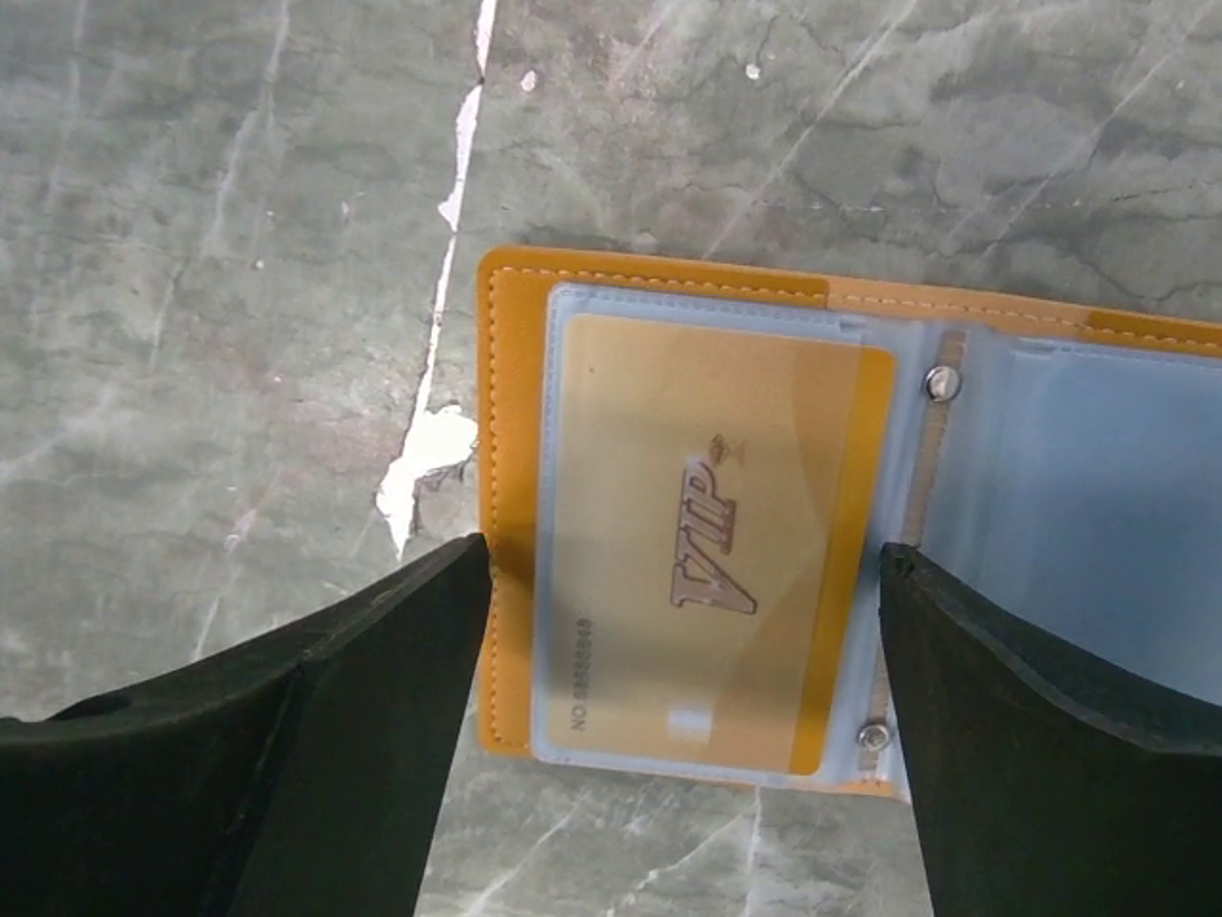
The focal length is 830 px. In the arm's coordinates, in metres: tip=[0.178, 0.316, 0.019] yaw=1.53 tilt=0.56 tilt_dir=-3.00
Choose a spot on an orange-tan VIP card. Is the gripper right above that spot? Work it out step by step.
Orange-tan VIP card: pixel (715, 425)
Spot straight below the gripper: (678, 558)
Gap right in the picture ≈ 0.007 m
Gap up in the picture ≈ 0.026 m
Picture right, in the arm's axes = (cos(yaw), sin(yaw)) = (cos(1.53), sin(1.53)) = (0.041, 0.999)
Picture up, in the arm's axes = (-sin(yaw), cos(yaw)) = (-0.999, 0.041)
Move = gap right · picture right + gap up · picture up = 0.007 · (0.041, 0.999) + 0.026 · (-0.999, 0.041) = (-0.026, 0.008) m
Target = tip + move = (0.178, 0.316) + (-0.026, 0.008) = (0.152, 0.324) m
Distance to move = √((-0.026)² + 0.008²) = 0.027 m
Lined up (within 0.02 m)? 0.027 ≥ 0.02, so no
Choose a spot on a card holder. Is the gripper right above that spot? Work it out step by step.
Card holder: pixel (1175, 478)
Spot straight below the gripper: (678, 558)
Gap right in the picture ≈ 0.084 m
Gap up in the picture ≈ 0.017 m
Picture right, in the arm's axes = (cos(yaw), sin(yaw)) = (cos(1.53), sin(1.53)) = (0.041, 0.999)
Picture up, in the arm's axes = (-sin(yaw), cos(yaw)) = (-0.999, 0.041)
Move = gap right · picture right + gap up · picture up = 0.084 · (0.041, 0.999) + 0.017 · (-0.999, 0.041) = (-0.014, 0.085) m
Target = tip + move = (0.178, 0.316) + (-0.014, 0.085) = (0.164, 0.401) m
Distance to move = √((-0.014)² + 0.085²) = 0.086 m
Lined up (within 0.02 m)? 0.086 ≥ 0.02, so no
